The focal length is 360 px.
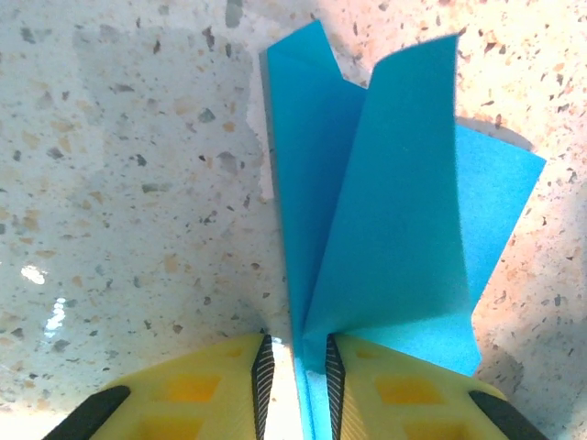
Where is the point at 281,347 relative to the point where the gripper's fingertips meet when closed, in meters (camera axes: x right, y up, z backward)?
(-0.005, 0.000, -0.002)

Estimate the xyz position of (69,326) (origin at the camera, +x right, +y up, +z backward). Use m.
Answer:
(-0.048, -0.023, -0.076)

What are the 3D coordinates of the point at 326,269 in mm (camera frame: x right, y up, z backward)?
(8, -12, -89)

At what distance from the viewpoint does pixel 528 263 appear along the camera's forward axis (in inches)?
4.47

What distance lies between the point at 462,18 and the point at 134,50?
7.2 centimetres

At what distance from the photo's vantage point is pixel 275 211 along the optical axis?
0.270ft

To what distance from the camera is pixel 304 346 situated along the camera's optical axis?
0.310ft

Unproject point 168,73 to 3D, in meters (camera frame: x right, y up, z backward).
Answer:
(-0.024, 0.028, -0.067)

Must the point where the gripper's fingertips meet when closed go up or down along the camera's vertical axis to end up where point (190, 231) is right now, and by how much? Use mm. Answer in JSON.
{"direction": "up", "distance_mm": 32}

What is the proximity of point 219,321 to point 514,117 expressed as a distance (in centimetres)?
9.3

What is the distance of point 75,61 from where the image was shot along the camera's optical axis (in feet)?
0.205

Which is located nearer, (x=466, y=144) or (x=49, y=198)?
(x=49, y=198)

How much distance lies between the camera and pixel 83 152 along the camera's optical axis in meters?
0.067

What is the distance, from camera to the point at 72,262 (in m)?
0.073

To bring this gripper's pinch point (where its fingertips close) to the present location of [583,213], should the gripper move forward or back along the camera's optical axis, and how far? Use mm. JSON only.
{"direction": "forward", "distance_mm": 21}

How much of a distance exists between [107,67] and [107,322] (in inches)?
2.08

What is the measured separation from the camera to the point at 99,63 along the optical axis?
6.4 cm

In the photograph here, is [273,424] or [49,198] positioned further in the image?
[273,424]

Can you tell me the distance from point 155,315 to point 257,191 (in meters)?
0.037

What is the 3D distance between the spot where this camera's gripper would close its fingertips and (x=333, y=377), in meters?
0.012

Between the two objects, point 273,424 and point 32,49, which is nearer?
point 32,49

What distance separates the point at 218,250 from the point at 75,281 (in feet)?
0.098

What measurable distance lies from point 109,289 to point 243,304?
0.030 metres

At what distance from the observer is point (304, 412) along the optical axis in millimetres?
102

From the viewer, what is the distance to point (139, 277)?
7.8cm
